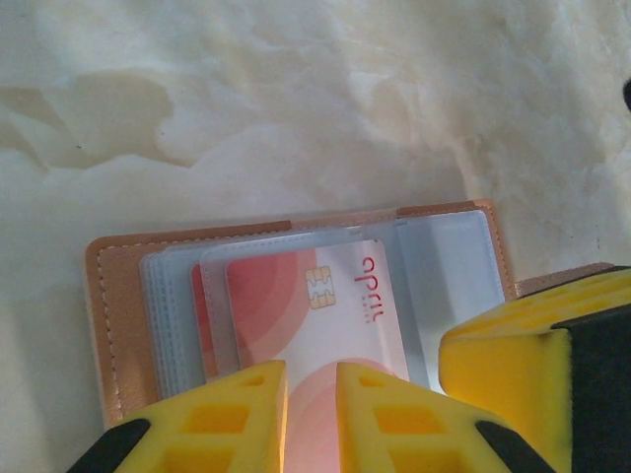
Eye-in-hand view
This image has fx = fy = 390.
Depth reading at point (216,282)? Use millimeters. -> 96 millimetres
In terms of distance from the camera, does the red-and-white credit card at (315,297) exceed point (532,67)? (yes/no) -> No
Give me the range from the camera to point (41,443). Use millimeters. -> 83 millimetres
how far is point (216,282) from point (60,330) in real life
Use millimeters. -> 36 millimetres
What is the distance between the red-and-white credit card at (315,297) and point (83,17), measured point to point? Use millimeters. -> 98 millimetres
What depth does the camera see point (166,371) at? Use millimeters. -> 89 millimetres
